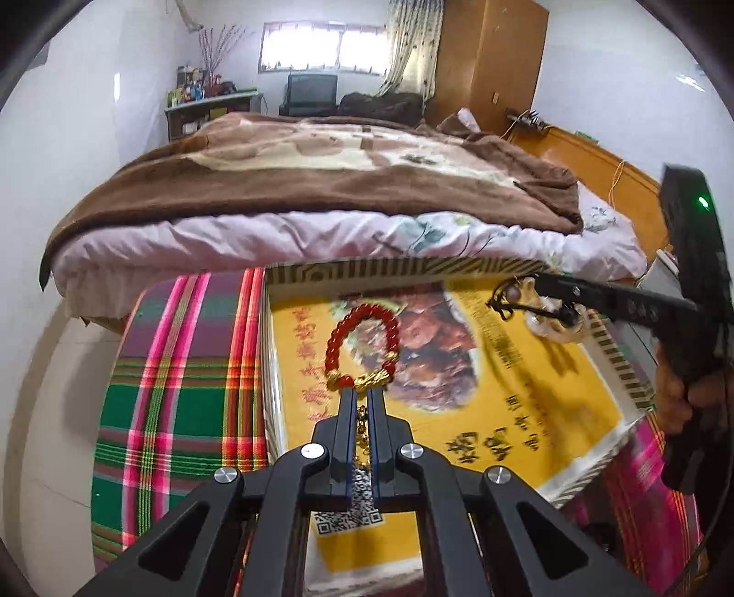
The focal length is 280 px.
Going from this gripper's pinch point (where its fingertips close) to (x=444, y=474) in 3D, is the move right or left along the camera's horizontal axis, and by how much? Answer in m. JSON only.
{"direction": "right", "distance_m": 0.023}

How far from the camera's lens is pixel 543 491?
0.464 ft

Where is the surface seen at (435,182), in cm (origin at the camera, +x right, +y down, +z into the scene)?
(19.9, -39.0, 70.5)

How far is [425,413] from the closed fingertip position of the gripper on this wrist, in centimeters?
7.0

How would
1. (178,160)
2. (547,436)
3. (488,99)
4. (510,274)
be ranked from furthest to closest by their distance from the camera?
(488,99), (178,160), (510,274), (547,436)

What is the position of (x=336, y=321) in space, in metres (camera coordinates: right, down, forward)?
(-0.022, 0.000, 0.230)

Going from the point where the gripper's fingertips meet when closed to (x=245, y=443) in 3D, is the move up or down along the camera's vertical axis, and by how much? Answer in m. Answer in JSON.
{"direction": "down", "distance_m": 0.041}

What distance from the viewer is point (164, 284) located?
23.8cm

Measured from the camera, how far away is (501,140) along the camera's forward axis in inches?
50.04

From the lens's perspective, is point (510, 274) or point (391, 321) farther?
point (510, 274)

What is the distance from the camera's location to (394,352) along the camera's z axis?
202 millimetres

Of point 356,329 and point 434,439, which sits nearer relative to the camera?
point 434,439

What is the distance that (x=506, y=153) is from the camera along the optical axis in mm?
1179

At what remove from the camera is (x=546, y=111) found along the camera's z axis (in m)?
1.257

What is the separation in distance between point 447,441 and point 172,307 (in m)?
0.255

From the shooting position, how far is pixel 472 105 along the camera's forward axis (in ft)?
4.665

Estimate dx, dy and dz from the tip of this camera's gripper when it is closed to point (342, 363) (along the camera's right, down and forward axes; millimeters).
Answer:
(-15, -5, 71)

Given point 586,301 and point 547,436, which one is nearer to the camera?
point 586,301

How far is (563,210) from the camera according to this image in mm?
761

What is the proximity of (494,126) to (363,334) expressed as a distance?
2.131 metres

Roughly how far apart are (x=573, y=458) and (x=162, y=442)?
30.2 cm

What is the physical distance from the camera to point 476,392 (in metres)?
0.195

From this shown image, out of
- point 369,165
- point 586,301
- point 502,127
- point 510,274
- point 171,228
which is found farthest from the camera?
point 502,127

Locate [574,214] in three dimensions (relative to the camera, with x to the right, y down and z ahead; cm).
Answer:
(71.2, -36.3, 70.8)

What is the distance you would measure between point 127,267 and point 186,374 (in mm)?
357

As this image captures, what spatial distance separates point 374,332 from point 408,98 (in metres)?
2.461

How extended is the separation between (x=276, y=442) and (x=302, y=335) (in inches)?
3.60
